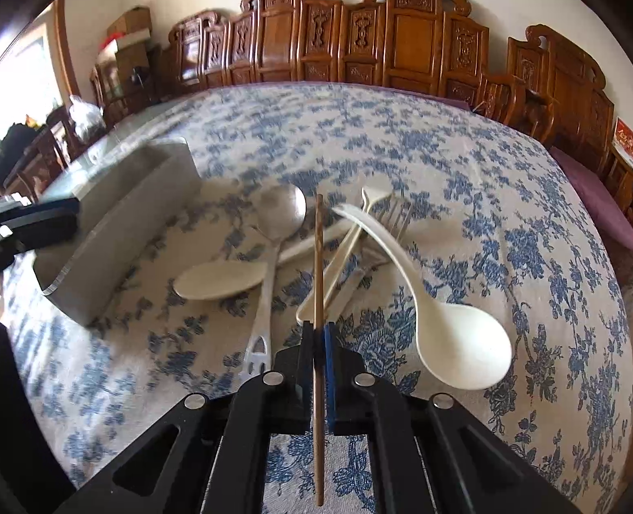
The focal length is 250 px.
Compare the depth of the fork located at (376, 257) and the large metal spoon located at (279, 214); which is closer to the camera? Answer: The fork.
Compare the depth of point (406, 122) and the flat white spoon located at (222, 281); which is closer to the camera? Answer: The flat white spoon located at (222, 281).
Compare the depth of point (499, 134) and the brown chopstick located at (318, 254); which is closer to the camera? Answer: The brown chopstick located at (318, 254).
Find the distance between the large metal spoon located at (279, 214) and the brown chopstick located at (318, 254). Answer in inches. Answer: 3 in.
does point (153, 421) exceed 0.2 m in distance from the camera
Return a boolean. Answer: False
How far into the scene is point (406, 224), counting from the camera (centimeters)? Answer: 20 cm.
